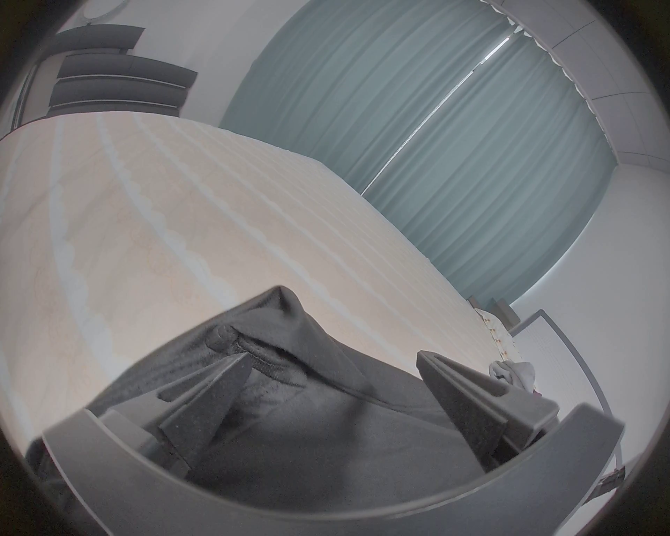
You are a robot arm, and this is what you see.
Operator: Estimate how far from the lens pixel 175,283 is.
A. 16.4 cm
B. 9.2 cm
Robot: B.
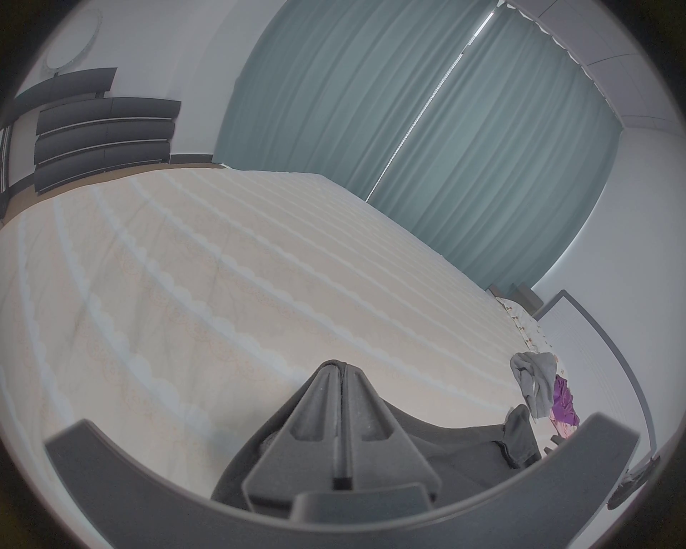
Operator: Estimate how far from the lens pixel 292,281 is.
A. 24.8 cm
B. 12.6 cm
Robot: A.
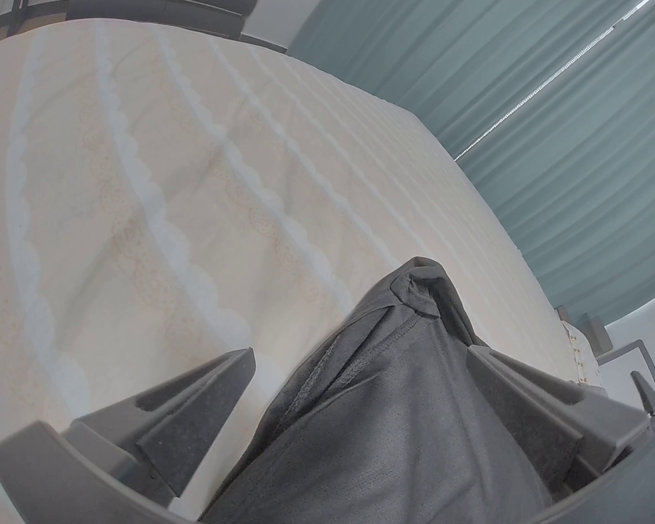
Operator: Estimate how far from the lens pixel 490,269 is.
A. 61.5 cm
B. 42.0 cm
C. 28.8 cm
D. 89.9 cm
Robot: B.
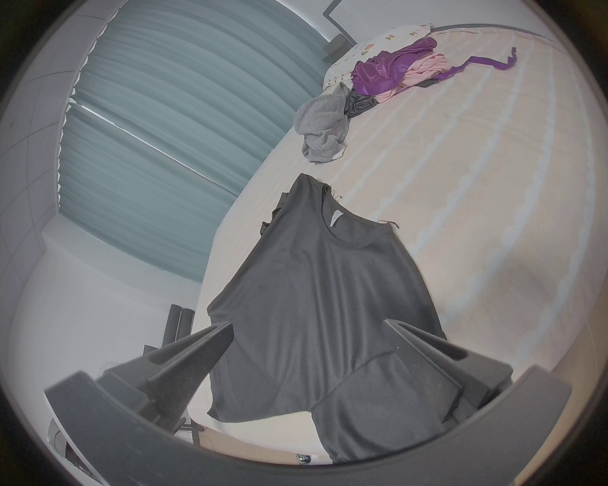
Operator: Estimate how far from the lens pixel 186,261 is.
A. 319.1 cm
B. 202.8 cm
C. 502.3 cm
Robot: B.
